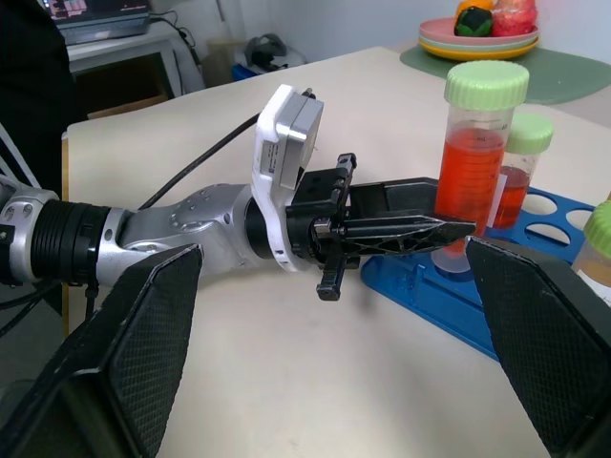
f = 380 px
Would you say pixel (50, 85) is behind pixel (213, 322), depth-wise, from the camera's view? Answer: yep
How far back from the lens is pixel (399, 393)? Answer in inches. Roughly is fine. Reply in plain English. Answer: 9 inches, roughly.
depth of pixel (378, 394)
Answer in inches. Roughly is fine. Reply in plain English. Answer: Its depth is about 9 inches.
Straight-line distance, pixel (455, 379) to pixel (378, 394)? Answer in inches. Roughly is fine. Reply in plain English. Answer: Around 2 inches, point to point.
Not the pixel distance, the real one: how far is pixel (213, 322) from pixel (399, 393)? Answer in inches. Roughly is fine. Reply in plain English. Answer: Approximately 5 inches.
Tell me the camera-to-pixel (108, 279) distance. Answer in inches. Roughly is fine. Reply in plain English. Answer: Looks like 10 inches.
